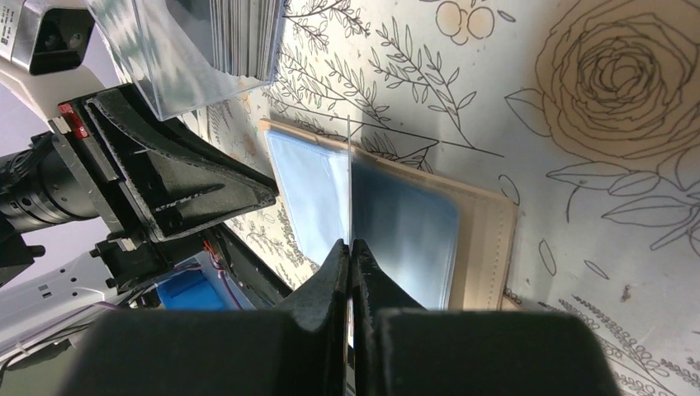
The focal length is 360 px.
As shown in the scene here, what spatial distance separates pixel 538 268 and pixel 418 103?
0.068 metres

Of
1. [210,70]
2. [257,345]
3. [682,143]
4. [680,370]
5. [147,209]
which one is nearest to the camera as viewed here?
[257,345]

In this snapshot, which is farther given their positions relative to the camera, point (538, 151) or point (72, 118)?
point (72, 118)

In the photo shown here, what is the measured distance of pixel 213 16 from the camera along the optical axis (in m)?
0.158

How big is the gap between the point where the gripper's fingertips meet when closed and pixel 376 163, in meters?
0.037

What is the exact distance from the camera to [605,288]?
10.2 centimetres

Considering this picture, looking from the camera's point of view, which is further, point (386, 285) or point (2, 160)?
point (2, 160)

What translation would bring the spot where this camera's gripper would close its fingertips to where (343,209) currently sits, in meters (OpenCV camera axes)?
(-0.004, -0.014, 0.038)

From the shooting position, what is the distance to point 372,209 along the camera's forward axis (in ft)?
0.547

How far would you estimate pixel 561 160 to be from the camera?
96 mm

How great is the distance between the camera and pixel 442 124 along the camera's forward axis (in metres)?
0.121

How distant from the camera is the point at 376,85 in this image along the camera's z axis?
13.8cm

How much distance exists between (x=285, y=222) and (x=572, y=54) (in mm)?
230

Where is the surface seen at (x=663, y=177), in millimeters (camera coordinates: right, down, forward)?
(70, -6, 80)

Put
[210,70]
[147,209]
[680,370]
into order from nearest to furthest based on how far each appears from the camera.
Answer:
[680,370] < [210,70] < [147,209]

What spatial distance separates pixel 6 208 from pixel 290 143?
207mm

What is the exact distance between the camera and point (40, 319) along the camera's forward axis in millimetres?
428

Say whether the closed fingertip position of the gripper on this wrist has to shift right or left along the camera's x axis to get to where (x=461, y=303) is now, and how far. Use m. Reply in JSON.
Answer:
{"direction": "right", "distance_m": 0.046}

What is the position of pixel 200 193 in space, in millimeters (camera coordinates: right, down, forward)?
(-103, -6, 240)

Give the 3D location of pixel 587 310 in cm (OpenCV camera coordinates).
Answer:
(7.2, 3.4, 10.9)

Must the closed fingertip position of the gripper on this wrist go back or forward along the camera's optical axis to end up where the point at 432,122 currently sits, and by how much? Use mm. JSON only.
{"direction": "back", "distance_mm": 25}

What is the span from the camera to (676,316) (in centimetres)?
9.0

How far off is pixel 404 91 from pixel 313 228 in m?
0.120

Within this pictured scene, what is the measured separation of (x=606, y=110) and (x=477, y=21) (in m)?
0.040

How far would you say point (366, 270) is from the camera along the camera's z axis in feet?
0.347

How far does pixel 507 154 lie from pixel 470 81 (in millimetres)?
25
